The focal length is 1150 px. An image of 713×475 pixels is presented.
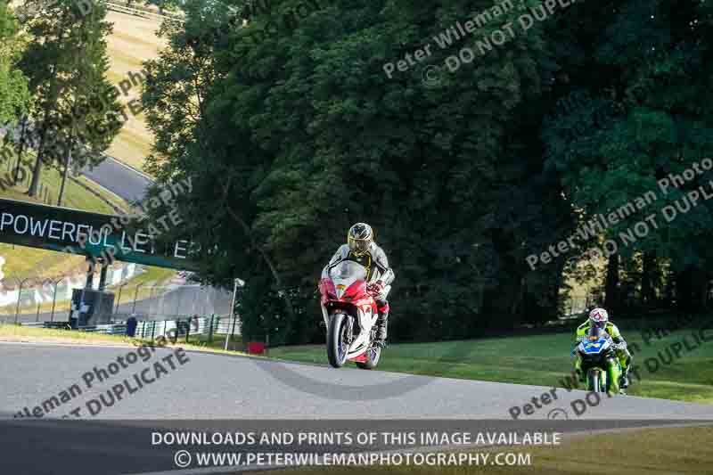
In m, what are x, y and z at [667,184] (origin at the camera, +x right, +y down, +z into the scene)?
(10.03, -1.70, 37.16)

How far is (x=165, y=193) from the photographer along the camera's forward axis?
158ft

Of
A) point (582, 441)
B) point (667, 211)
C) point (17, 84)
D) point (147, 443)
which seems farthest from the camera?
point (17, 84)

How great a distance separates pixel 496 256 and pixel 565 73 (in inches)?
274

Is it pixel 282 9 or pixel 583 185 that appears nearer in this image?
pixel 583 185

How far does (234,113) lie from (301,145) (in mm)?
4803

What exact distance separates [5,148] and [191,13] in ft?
98.5

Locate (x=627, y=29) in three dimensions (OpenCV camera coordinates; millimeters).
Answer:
(9085, -6952, 38531)

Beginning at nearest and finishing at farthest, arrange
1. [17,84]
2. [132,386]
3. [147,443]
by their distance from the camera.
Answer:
[147,443]
[132,386]
[17,84]

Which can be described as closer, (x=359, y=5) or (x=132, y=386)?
(x=132, y=386)

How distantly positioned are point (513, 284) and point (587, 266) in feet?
24.4

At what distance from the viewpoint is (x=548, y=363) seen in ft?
106

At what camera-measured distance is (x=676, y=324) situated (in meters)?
40.5

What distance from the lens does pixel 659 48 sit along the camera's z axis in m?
38.0

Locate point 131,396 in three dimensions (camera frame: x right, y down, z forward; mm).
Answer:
(-2059, 1451, 10531)

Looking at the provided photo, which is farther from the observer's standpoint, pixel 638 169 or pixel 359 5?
pixel 359 5

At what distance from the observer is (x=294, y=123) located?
4222 centimetres

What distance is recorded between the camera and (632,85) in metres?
38.6

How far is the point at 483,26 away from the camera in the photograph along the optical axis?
37.8 m

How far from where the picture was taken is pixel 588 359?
60.4ft

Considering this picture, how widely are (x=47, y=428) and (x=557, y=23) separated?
36.2 meters

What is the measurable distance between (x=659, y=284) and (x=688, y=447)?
4077 cm

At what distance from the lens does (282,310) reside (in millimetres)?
45844
